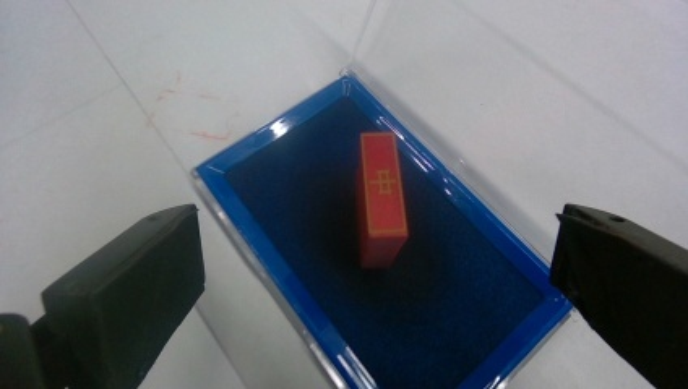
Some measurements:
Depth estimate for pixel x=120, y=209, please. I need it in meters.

0.156 meters

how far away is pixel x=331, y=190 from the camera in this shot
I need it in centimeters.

14.3 centimeters

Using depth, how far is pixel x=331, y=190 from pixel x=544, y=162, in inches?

4.1 inches

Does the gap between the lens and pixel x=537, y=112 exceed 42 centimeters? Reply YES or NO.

NO

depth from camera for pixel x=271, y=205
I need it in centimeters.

14.1 centimeters

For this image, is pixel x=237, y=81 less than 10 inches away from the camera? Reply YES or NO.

YES

